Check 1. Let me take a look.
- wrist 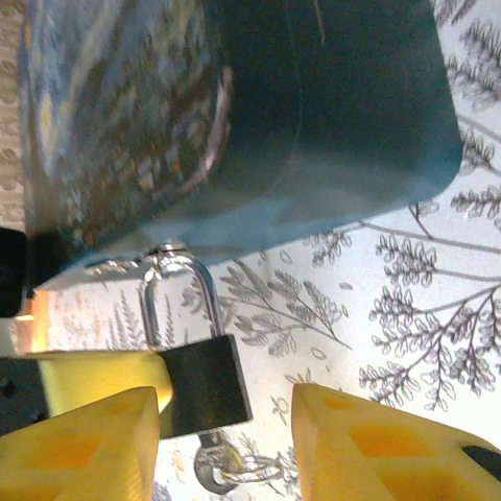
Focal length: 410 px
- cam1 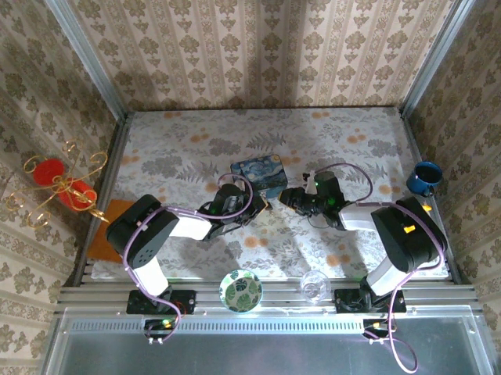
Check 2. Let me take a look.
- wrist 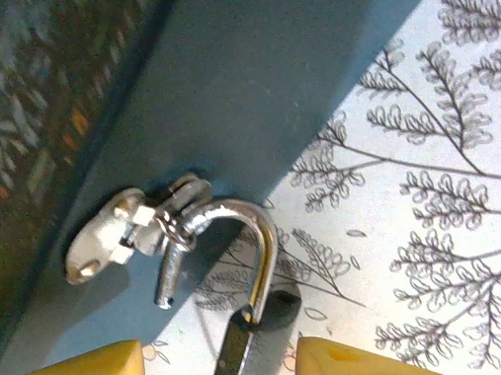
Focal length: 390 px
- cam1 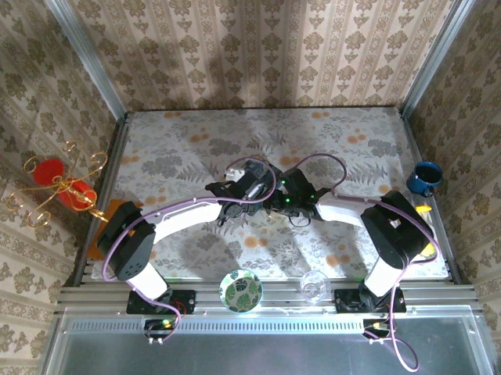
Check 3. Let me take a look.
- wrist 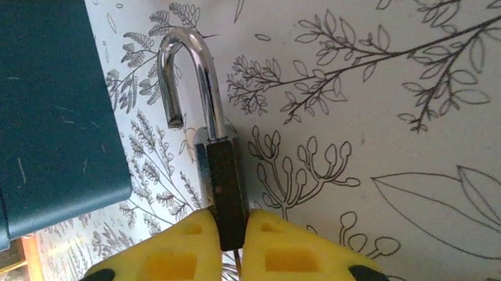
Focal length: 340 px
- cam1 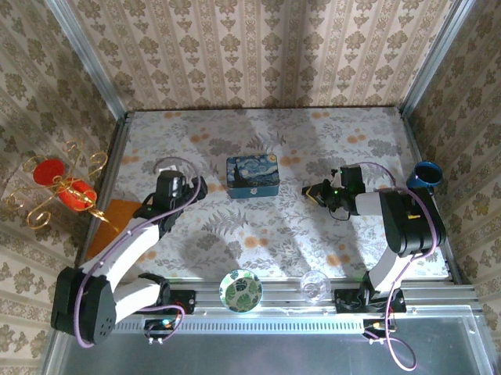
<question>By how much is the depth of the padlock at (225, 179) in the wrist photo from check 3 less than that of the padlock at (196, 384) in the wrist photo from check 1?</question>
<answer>1.4 in</answer>
